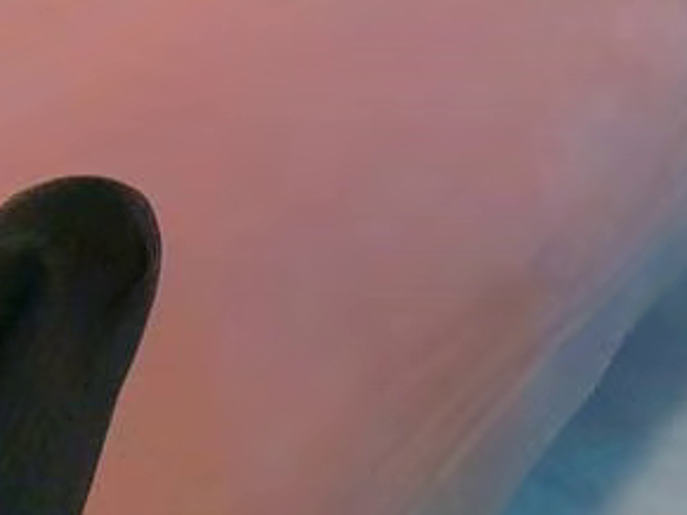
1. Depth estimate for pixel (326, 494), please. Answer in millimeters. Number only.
182
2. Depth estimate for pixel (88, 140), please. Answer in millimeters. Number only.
194
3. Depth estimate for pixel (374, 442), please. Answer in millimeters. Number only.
190
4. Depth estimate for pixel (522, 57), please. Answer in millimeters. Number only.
228
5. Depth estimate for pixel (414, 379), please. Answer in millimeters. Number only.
196
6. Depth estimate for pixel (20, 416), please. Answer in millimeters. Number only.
71
